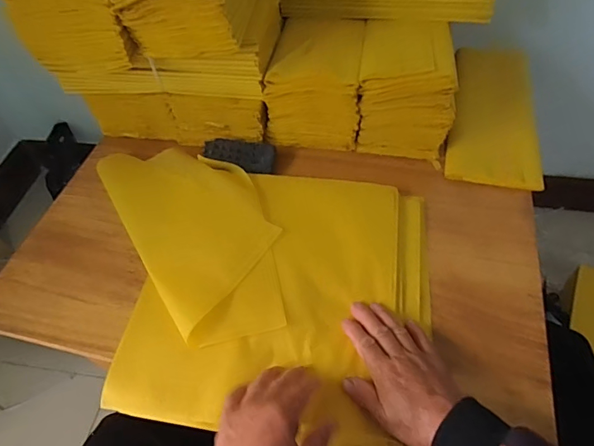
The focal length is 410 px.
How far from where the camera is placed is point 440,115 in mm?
560

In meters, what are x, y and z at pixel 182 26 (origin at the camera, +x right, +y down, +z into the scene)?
(-0.138, -0.238, 0.498)

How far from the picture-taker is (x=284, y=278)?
0.489 metres

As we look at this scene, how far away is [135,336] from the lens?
1.516 ft

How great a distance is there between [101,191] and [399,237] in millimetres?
444

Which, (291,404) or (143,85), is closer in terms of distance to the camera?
(291,404)

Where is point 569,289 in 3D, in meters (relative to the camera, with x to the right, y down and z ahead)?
(0.598, 0.146, 0.916)

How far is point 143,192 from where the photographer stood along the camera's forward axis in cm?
57.3

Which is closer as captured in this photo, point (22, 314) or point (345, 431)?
point (345, 431)

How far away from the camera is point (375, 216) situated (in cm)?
53.7

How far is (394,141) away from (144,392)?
0.457m

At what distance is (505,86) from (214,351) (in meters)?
0.585

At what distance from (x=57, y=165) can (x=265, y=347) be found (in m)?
1.013

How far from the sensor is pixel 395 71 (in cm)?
52.7

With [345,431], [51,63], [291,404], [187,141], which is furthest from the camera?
[187,141]

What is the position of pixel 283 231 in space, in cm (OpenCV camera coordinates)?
(-1.7, 1.0, 52.8)

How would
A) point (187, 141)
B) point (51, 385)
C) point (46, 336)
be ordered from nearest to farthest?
point (46, 336), point (187, 141), point (51, 385)

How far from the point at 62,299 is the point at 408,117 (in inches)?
20.21

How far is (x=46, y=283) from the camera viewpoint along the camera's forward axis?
0.531 m

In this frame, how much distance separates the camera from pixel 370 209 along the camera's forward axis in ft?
1.779

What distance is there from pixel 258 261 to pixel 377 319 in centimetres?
15.6

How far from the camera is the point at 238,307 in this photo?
469mm
